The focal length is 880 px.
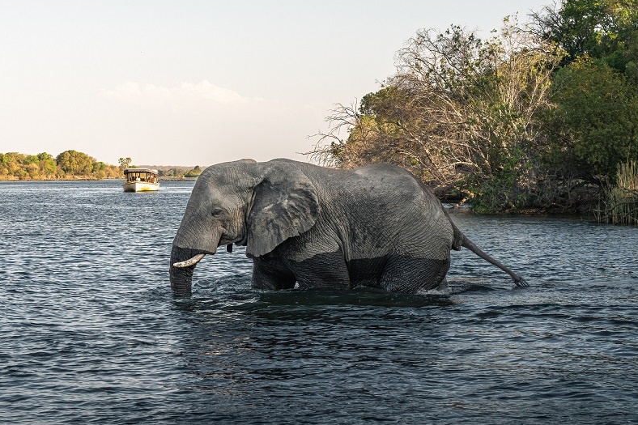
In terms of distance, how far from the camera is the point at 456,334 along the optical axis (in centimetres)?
1164

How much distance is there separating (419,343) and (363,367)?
1.47 meters

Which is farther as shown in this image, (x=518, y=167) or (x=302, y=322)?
(x=518, y=167)

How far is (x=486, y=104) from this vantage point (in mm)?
44153

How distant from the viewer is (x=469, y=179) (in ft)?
145

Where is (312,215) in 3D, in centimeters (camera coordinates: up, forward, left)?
(-5, 1292, 9)

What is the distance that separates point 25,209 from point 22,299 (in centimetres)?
5944

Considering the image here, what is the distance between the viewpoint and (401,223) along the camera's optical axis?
1353 cm

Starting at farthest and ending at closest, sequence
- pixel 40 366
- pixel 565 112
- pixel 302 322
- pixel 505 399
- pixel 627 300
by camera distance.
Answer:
pixel 565 112
pixel 627 300
pixel 302 322
pixel 40 366
pixel 505 399

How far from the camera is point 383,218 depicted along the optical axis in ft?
44.3

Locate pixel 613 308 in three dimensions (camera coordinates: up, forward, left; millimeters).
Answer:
(-1489, 14111, -4581)

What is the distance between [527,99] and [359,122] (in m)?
9.26

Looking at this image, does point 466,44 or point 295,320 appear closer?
point 295,320

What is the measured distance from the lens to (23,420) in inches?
306

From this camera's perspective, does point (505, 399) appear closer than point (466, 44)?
Yes

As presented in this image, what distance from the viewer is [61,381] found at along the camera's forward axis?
927 cm

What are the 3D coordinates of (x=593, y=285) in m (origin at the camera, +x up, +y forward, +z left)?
(-1.35, 16.78, -5.08)

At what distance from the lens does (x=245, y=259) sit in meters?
23.7

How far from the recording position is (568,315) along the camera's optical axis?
44.0 ft

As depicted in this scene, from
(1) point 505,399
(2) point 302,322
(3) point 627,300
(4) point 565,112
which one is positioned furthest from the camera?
(4) point 565,112

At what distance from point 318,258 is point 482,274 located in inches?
269

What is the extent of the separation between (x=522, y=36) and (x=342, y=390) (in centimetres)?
4019

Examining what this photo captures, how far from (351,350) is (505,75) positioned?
118ft
